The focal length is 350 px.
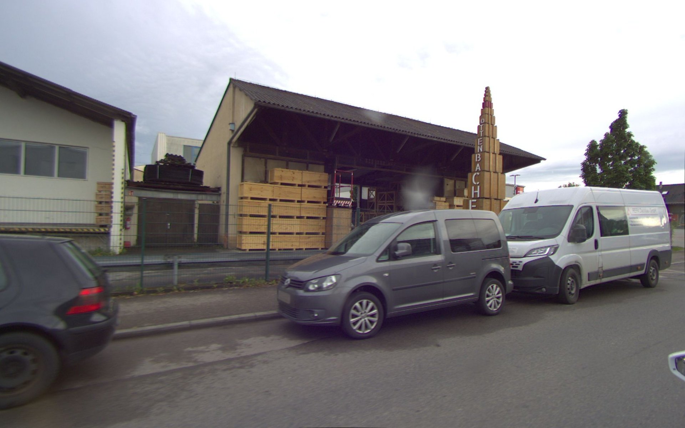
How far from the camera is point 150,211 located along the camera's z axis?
15854 mm

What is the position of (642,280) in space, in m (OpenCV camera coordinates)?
(7.77, 1.60, 9.19)

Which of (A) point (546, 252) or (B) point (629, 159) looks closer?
(A) point (546, 252)

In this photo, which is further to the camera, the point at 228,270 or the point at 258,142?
the point at 258,142

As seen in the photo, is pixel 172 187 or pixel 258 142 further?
pixel 172 187

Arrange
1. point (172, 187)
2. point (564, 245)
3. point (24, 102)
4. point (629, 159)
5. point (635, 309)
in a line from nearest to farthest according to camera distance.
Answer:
point (635, 309) → point (564, 245) → point (24, 102) → point (172, 187) → point (629, 159)

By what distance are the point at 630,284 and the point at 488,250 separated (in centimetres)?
568

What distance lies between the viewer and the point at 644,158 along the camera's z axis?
2316 centimetres

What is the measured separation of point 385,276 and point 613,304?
492cm

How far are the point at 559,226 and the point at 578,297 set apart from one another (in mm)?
1546

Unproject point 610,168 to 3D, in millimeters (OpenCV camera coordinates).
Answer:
(17678, -3090, 23352)

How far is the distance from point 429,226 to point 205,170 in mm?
17919

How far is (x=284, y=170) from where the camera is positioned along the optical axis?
1598 cm

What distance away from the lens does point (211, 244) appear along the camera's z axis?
54.5 ft

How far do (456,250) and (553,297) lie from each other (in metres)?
3.04

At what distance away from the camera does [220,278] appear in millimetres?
7618

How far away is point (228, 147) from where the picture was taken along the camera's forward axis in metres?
15.6

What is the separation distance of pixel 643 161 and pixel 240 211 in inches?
1008

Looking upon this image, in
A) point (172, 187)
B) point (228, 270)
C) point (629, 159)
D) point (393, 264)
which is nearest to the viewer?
point (393, 264)

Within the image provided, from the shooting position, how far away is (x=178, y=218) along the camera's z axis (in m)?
16.5

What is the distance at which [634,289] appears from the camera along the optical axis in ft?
27.6

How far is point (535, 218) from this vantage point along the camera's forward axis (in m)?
8.88

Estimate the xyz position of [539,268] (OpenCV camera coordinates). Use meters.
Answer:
(3.81, 0.98, 6.88)
